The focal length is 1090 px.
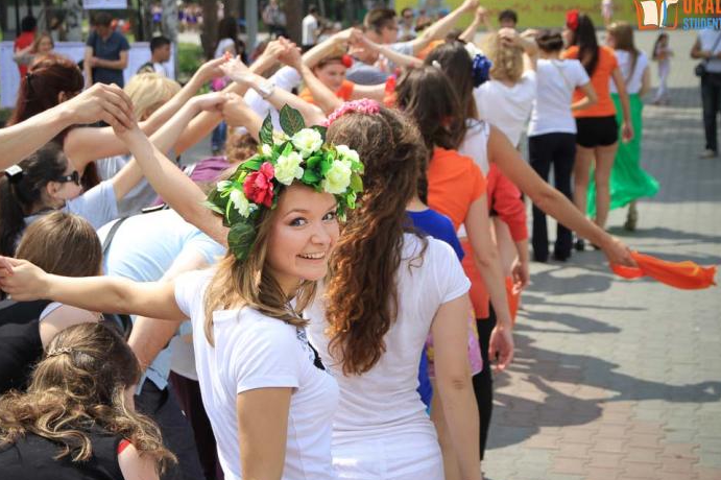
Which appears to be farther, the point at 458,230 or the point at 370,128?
the point at 458,230

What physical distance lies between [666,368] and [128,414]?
5.16m

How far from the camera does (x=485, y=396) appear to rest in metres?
4.96

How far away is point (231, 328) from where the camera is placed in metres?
2.51

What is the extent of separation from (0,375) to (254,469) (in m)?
1.08

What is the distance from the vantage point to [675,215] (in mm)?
12160

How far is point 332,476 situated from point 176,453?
1259 mm

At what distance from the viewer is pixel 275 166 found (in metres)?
2.63

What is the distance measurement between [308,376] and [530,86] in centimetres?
552

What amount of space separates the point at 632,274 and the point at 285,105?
2.44 meters

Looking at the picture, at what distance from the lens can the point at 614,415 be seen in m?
6.39

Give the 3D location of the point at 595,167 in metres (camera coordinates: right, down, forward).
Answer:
(2.27, -0.70, 10.54)

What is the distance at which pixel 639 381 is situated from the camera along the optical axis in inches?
274

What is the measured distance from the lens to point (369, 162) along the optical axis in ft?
10.7

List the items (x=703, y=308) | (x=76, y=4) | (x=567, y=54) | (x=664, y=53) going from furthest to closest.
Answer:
(x=664, y=53)
(x=76, y=4)
(x=567, y=54)
(x=703, y=308)

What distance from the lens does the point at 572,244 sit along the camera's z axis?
10.6 m

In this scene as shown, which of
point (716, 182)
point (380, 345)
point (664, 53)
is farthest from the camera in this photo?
point (664, 53)

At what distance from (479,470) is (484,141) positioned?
2112mm

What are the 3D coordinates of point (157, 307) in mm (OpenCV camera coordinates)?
(-554, 183, 2956)

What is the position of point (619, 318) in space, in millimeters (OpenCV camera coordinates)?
(1994, 607, 8384)

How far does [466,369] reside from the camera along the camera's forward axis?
329 cm

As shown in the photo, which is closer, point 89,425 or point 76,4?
point 89,425

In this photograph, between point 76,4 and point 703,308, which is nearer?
point 703,308
